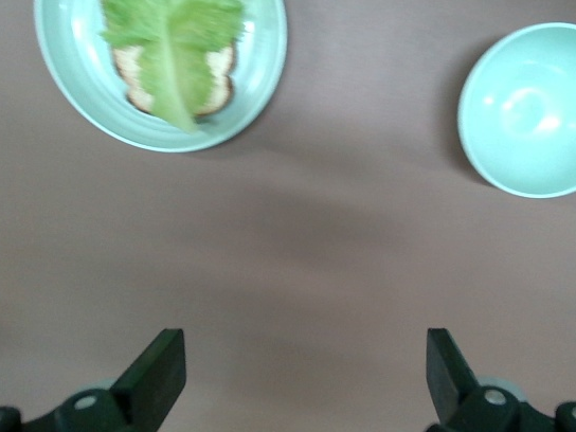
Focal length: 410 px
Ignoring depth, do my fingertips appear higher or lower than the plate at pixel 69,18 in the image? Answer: lower
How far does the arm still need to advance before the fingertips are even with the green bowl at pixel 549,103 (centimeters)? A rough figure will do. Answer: 20 cm
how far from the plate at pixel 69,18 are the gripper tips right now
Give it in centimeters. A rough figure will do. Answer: 34 cm
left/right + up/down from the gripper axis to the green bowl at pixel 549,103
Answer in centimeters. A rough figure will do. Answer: right by 20 cm; up by 11 cm
